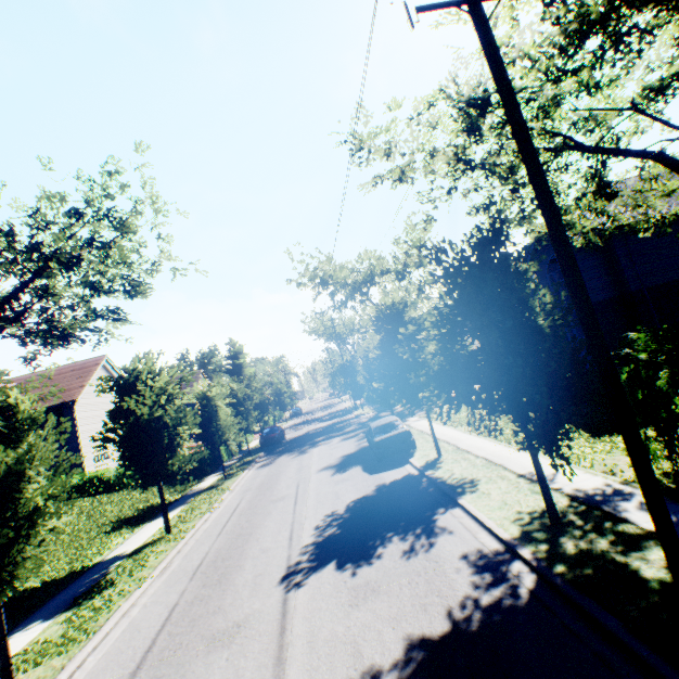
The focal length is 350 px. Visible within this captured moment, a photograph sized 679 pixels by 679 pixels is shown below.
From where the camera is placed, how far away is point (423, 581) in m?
6.54

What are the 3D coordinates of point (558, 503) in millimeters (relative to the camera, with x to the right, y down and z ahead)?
(4923, 3702, 7789)

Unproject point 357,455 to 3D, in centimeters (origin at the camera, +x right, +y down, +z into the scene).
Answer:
(97, 624, 1874)

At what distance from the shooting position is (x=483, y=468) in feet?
37.1

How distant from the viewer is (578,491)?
8074 mm

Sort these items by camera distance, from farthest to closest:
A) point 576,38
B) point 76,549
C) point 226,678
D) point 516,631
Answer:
point 76,549 > point 576,38 > point 226,678 > point 516,631

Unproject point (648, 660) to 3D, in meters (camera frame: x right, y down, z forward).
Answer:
(3.49, 3.62, 3.90)

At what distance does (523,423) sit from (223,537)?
1029 centimetres

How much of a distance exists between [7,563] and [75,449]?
1116 inches

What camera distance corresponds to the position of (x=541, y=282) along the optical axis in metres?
22.0

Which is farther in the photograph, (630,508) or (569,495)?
(569,495)

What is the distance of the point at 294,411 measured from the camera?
62841 mm

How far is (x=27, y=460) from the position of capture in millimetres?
6608

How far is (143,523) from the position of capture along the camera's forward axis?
53.9 ft

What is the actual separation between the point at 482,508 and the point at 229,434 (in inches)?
673

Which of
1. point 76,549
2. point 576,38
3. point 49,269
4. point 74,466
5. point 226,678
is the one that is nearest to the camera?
point 226,678

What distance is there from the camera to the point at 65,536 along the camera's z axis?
642 inches

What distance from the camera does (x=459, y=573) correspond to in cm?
651

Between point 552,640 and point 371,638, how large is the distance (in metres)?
2.60

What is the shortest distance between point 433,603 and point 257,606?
3.69 metres

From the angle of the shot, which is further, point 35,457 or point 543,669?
point 35,457

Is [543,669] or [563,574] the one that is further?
[563,574]

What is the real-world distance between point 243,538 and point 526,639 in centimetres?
891
